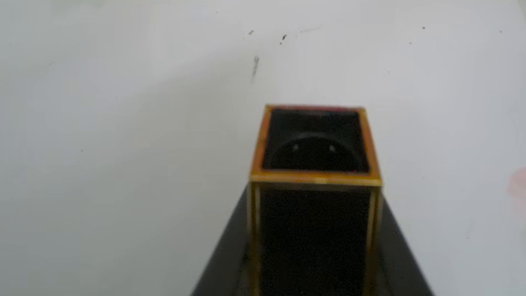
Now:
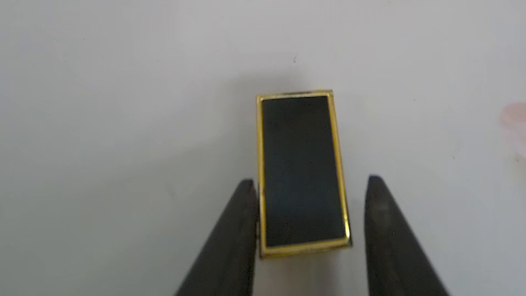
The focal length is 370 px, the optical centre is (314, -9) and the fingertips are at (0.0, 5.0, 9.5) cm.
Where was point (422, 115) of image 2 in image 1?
[434, 193]
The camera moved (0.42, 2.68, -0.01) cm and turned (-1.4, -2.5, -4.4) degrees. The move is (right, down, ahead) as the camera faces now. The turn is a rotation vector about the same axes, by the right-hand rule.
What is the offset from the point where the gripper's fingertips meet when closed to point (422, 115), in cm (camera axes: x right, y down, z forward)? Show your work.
Same point in image 1: (434, 193)
Lens distortion: small
Without the rotation = (434, 193) rotated by (1.4, 2.5, 4.4) degrees = (435, 193)
Disparity in y = 193 - 115 = 78 px
Pixels from centre = 193 - (-9) = 202 px
Depth = (focal length * move down - pixels from centre * move ahead) / disparity = (370 * 2.68 - 202 * (-0.01)) / 78 = (991.6 - (-2.02)) / 78 = 993.62 / 78 = 12.7 cm
Right of the camera: about 3.7 cm
Down from the camera: about 4.0 cm
Offset = (right, down, depth) - fingertips = (3.7, 4.0, 12.7) - (0.0, 5.0, 9.5) = (3.7, -1.0, 3.2) cm
If I closed now, would that point be between the fingertips? no
